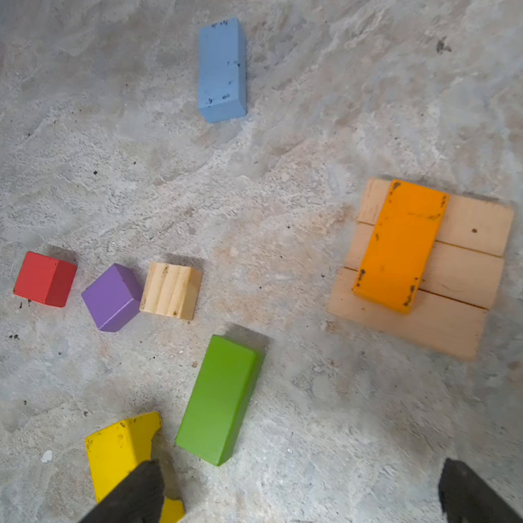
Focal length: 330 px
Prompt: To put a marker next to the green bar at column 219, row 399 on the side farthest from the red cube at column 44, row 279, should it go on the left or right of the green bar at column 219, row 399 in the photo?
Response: right

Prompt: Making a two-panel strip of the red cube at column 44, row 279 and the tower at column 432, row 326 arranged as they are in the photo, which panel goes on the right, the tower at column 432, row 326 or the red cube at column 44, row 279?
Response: the tower

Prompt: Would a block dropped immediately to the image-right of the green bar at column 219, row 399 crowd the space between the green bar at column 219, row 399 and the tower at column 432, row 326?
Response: yes

